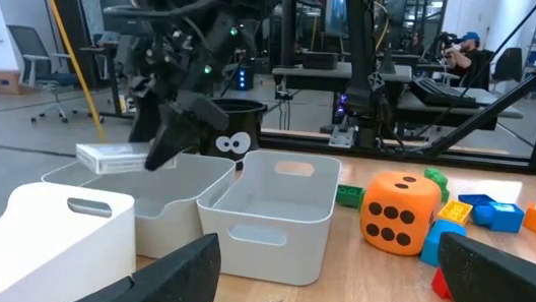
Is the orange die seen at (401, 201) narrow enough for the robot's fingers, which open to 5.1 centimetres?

No.

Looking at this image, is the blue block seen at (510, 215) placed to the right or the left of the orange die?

Right.

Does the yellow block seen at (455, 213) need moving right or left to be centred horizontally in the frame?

Left.

